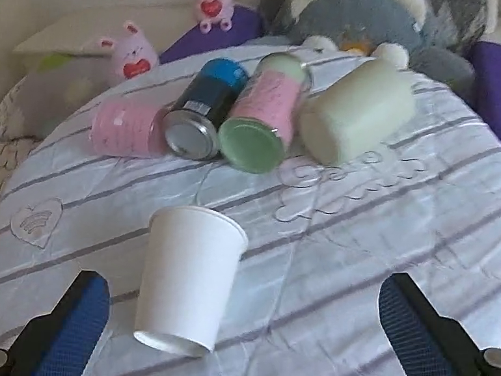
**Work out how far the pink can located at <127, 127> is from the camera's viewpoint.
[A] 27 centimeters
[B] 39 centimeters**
B

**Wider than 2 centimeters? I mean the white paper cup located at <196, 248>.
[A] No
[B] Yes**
B

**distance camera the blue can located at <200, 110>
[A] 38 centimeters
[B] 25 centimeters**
A

